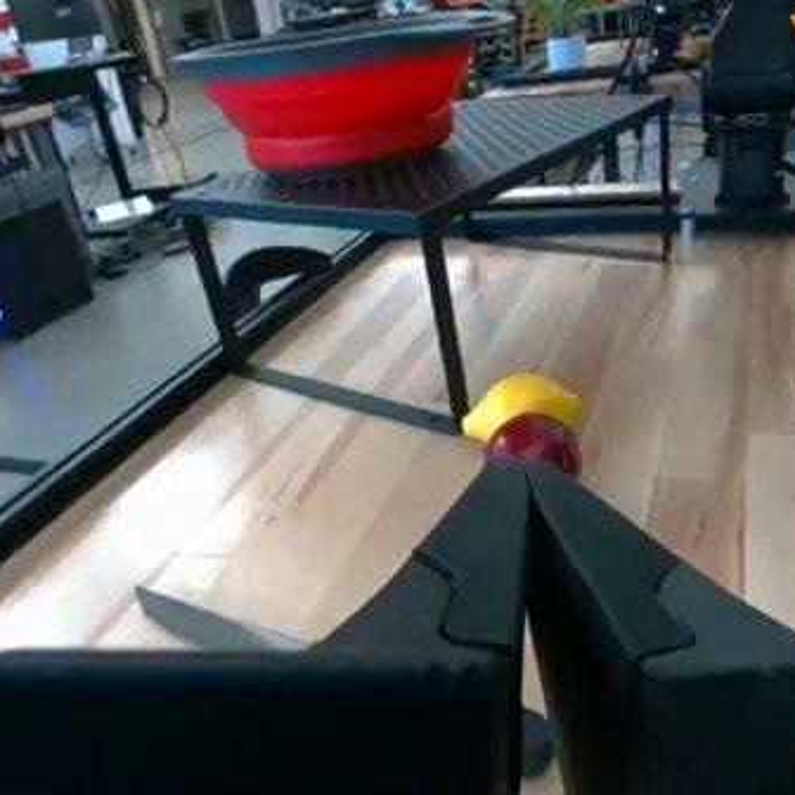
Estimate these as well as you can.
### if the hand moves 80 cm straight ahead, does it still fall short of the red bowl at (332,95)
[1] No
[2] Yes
[1]

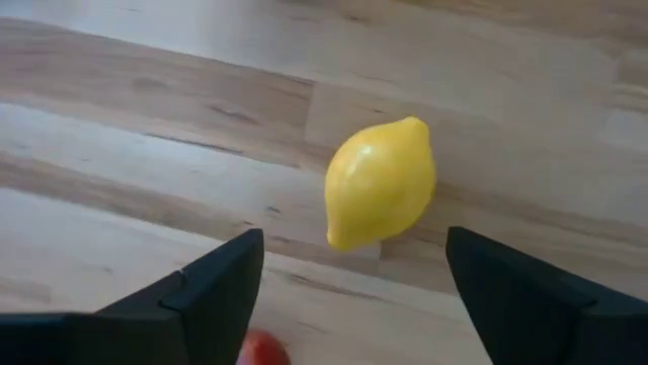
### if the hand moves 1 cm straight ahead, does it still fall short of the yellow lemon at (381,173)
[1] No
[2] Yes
[2]

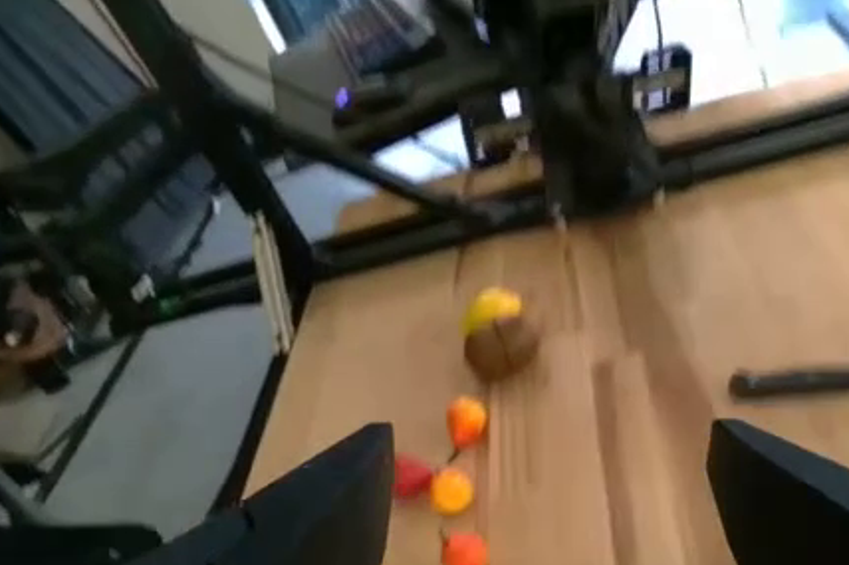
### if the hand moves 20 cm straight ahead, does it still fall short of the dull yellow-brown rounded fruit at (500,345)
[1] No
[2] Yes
[2]

